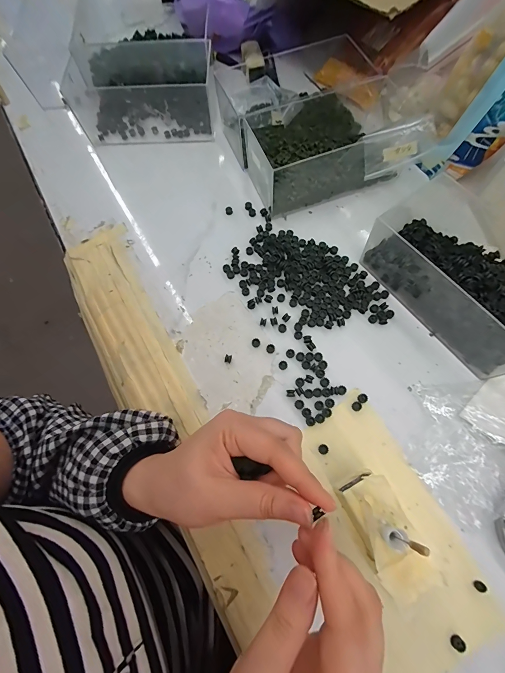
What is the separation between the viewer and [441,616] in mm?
236

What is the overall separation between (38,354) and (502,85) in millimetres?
2042

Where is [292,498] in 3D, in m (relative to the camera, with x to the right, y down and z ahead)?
(0.023, 0.095, 0.180)

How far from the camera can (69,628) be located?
17.7 centimetres

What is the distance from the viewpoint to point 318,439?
283mm

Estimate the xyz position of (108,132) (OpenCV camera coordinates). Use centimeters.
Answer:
(-20.1, -28.6, 43.1)

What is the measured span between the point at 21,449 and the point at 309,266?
1.080ft

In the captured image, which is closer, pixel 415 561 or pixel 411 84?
pixel 415 561

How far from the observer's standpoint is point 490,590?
238mm

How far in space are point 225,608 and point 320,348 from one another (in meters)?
0.229

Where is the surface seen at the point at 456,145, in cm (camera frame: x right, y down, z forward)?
(22.7, -21.2, 34.2)

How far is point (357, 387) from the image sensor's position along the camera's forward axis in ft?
0.977

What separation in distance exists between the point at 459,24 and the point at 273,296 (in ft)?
1.158

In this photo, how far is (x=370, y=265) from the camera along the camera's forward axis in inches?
13.52

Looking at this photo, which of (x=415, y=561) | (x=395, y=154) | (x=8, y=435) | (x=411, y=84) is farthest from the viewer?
(x=411, y=84)

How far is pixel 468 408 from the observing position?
0.277 metres

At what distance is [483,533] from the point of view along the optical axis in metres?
0.251

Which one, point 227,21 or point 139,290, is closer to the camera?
point 139,290

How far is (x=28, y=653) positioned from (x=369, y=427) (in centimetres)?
26.9

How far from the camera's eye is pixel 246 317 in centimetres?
33.0

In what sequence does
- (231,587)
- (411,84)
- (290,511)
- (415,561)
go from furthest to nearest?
(411,84) > (231,587) > (415,561) > (290,511)

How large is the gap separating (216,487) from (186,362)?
5.94 inches
